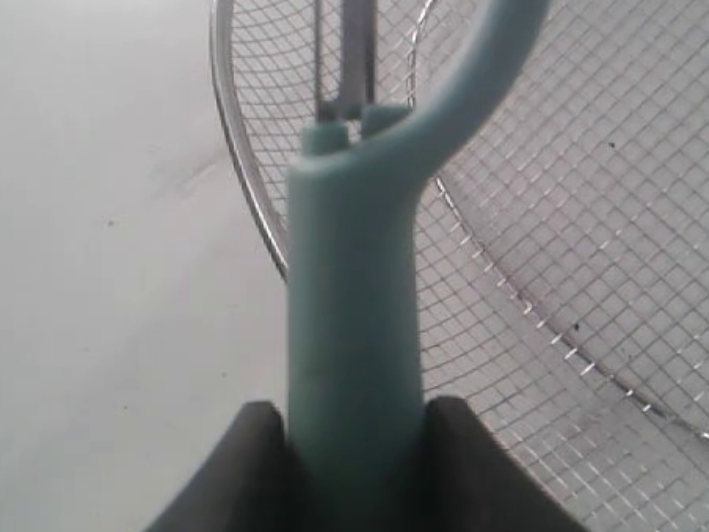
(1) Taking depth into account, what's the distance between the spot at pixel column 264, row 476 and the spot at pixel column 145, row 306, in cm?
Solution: Estimated: 24.8 cm.
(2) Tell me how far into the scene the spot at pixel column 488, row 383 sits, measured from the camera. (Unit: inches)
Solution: Roughly 10.3 in from the viewpoint.
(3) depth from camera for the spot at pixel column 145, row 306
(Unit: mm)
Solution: Its depth is about 334 mm.
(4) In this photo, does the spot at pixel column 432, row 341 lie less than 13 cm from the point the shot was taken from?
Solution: nope
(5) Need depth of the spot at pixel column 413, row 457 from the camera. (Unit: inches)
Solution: Around 4.3 in.
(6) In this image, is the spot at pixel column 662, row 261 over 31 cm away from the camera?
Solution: nope
